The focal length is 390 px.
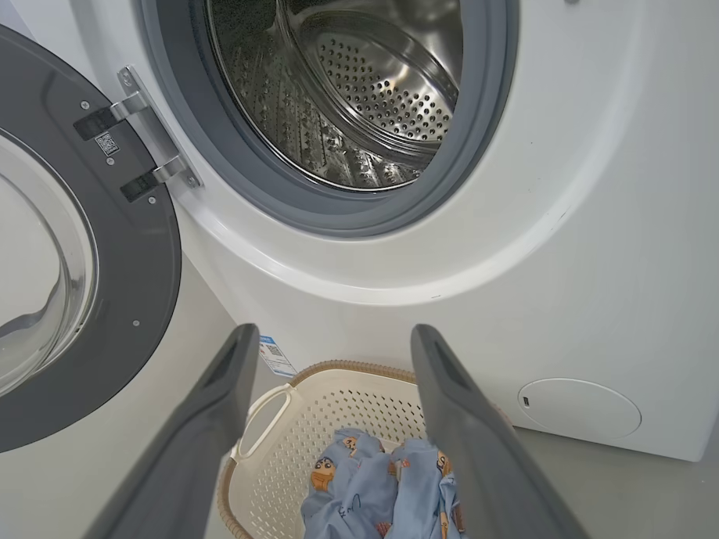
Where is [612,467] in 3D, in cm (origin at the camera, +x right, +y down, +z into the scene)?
(25.0, 19.6, 39.2)

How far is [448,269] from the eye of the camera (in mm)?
351

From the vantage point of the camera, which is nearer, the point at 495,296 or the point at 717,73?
the point at 717,73

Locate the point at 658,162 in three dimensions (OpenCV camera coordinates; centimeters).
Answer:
(15.7, -5.7, 21.2)

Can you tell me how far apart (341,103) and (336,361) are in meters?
0.377

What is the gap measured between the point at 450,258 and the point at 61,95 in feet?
1.237

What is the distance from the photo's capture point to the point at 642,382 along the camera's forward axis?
31.3 cm

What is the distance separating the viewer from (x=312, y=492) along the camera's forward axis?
16.98 inches

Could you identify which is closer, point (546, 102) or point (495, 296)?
point (546, 102)

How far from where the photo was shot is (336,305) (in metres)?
0.429

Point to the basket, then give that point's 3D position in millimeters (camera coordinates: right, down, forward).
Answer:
(292, 415), at (-81, 178, 455)

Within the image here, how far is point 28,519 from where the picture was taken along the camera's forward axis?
554 millimetres

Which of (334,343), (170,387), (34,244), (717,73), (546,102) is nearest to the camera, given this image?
(717,73)

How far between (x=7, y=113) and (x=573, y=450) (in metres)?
0.630

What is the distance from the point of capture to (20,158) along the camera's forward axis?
11.76 inches

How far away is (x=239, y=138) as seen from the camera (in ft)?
1.272

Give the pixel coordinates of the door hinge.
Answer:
(156,134)

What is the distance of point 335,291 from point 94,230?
25.3 cm

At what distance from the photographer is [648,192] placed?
0.224 m
